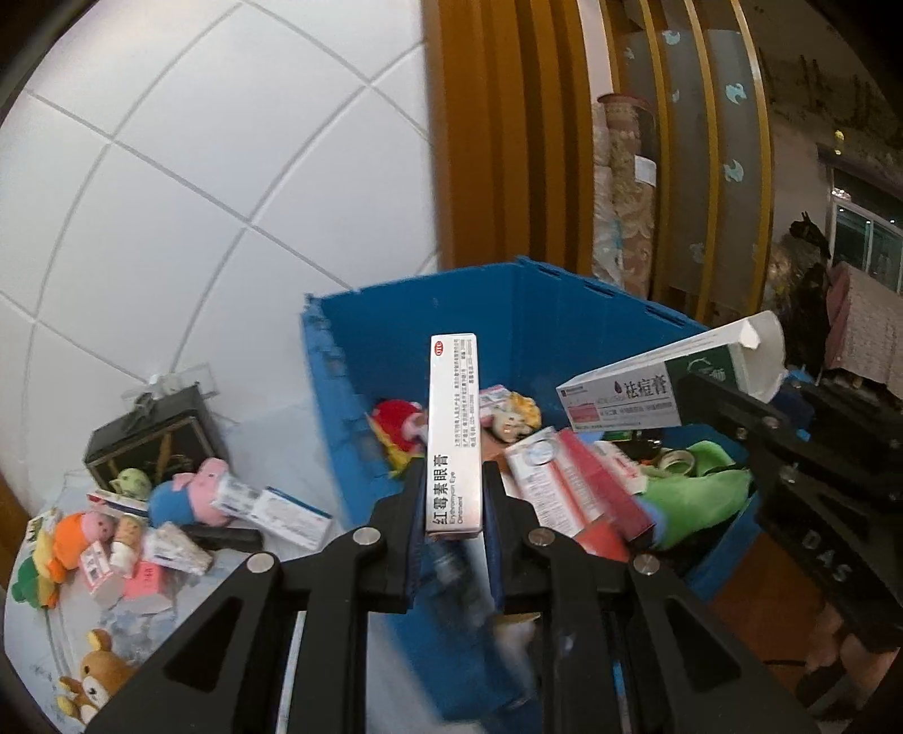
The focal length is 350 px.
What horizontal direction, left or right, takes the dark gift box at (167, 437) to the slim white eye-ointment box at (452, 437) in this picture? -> right
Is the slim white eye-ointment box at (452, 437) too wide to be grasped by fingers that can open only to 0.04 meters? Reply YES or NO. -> NO.
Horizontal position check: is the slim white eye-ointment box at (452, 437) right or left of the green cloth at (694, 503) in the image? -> left
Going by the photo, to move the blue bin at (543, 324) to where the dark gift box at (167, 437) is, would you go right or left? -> left
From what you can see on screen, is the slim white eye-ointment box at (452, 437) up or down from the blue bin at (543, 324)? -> down
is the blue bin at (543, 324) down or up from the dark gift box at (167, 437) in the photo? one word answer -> up
